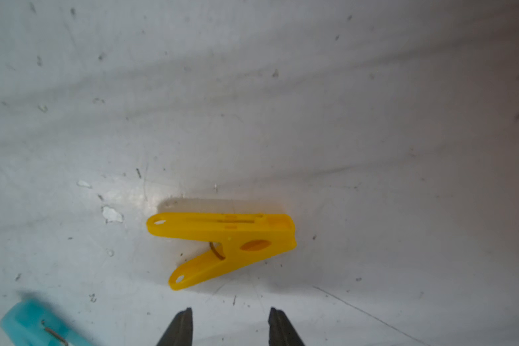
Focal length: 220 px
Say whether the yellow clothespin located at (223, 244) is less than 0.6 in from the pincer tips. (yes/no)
No.
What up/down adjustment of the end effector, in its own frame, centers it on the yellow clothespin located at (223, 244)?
1.3 in up.
